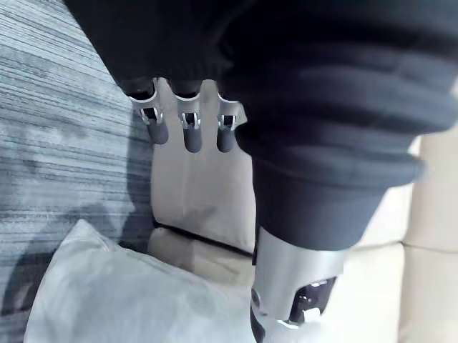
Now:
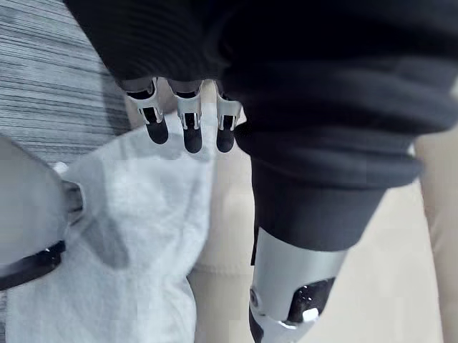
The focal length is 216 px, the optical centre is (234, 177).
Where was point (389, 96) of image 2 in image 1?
on the gripper
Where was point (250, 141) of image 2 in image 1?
on the gripper
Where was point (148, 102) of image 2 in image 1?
on the gripper
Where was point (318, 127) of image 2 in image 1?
on the gripper
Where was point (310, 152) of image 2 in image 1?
on the gripper
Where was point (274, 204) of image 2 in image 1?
on the gripper
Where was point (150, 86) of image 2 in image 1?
on the gripper
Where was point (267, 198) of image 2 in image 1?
on the gripper
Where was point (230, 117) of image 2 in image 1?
on the gripper
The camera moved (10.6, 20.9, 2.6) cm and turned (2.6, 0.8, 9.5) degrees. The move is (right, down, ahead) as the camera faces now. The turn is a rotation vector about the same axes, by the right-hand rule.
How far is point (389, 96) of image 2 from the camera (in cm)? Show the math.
Match in image 1: it moves with the camera, so can't triangulate
Estimated depth ≈ 5.1 cm
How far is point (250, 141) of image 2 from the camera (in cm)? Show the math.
Match in image 1: it moves with the camera, so can't triangulate
Estimated depth ≈ 7.2 cm
